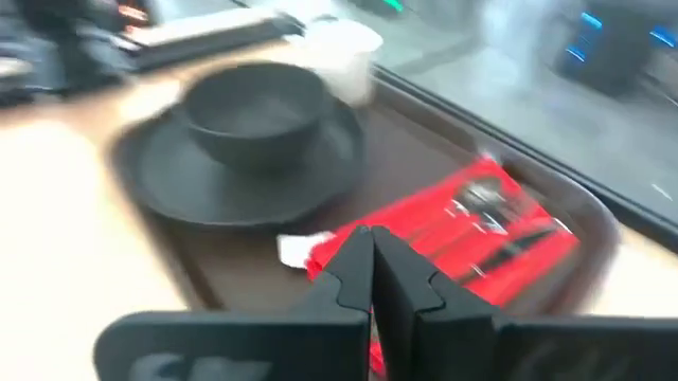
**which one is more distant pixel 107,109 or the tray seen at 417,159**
pixel 107,109

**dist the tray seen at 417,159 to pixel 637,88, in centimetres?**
265.7

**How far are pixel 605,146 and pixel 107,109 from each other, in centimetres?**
214.0

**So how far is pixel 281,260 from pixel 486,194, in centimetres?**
21.7

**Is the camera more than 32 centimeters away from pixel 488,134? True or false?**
true

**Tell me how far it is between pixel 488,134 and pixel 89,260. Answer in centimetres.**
44.1

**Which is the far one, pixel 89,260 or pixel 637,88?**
pixel 637,88

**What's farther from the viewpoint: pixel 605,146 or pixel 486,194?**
pixel 605,146

